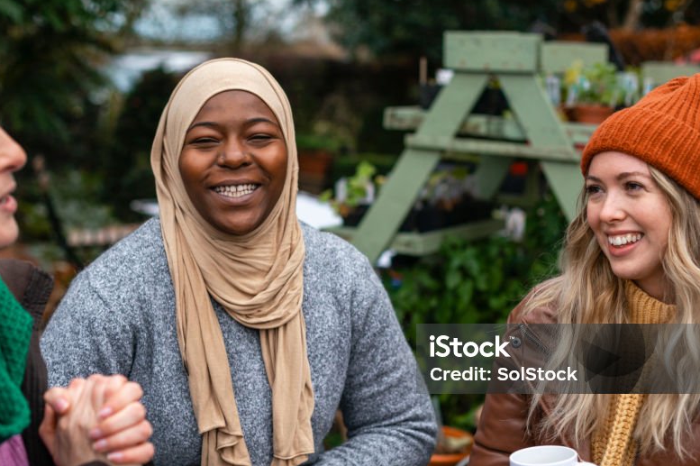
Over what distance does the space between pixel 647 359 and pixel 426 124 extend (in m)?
1.92

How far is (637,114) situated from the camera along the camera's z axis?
216 cm

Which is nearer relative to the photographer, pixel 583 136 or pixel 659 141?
pixel 659 141

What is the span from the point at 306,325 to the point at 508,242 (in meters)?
2.25

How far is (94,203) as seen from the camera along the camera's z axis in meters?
8.76

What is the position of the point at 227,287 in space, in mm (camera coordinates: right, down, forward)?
(-301, 133, 2283)

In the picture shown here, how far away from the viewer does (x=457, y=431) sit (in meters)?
3.78

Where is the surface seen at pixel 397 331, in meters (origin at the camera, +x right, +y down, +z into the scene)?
(0.13, 0.26, 2.48)

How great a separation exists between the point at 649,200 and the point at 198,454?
3.97 feet

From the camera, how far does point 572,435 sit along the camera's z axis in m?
2.17

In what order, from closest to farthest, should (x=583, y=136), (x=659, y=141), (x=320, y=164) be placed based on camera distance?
(x=659, y=141) → (x=583, y=136) → (x=320, y=164)

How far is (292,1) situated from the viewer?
1458 cm

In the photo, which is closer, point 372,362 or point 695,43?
point 372,362

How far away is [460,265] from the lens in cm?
414

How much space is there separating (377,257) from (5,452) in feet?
8.57

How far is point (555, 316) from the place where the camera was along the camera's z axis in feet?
7.47

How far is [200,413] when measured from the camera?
2.17 metres

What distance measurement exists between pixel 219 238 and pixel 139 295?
25 centimetres

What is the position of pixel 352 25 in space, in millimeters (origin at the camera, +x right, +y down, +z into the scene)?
(34, -2789, 12663)

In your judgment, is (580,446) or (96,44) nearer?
(580,446)

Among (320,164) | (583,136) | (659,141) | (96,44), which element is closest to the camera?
(659,141)

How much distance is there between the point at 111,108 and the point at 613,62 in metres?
6.75

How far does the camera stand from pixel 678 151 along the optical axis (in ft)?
6.90
